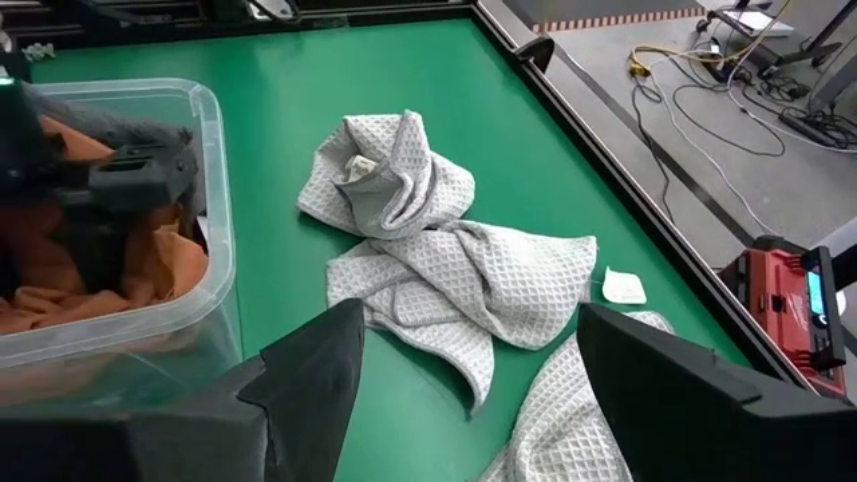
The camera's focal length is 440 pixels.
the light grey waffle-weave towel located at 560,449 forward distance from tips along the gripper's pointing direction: 14 cm
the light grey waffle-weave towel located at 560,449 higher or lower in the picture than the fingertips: lower
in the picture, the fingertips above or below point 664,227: below
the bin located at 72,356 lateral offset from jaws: 17 cm to the left
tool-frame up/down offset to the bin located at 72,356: 6 cm down
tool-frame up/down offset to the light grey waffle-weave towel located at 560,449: 18 cm down
